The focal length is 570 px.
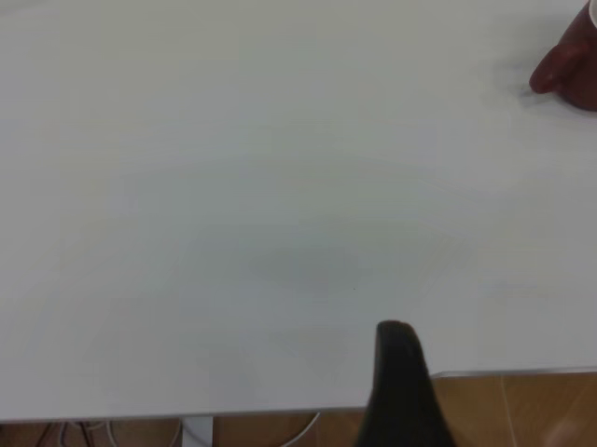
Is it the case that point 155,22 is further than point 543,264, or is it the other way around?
point 155,22

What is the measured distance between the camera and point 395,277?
47.8 cm

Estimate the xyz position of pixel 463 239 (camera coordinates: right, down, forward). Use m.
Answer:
(0.136, 0.008, 0.493)

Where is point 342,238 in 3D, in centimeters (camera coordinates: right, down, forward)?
(3.3, 0.7, 49.6)

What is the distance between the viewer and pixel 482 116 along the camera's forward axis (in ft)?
1.818

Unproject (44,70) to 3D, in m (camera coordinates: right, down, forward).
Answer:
(-0.265, -0.164, 0.588)

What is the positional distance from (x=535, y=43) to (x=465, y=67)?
0.083 meters

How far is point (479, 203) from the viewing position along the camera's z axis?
1.670 ft

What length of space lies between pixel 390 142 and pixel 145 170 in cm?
23.1

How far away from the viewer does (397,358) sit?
107 millimetres

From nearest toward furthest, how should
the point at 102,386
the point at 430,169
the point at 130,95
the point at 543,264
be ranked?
the point at 102,386 → the point at 543,264 → the point at 430,169 → the point at 130,95

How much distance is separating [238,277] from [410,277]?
0.475 ft

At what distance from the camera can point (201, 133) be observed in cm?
55.0

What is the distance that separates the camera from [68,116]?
1.839 feet

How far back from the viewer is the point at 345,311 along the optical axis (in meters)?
0.466

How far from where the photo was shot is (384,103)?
1.847 ft

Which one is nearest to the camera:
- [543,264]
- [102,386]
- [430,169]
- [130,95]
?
[102,386]

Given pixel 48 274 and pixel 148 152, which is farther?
pixel 148 152

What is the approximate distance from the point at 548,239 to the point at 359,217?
16.1 centimetres

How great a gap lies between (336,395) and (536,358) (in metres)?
0.158

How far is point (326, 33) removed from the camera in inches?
23.87

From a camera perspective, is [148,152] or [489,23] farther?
[489,23]

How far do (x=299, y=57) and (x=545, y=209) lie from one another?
0.283m
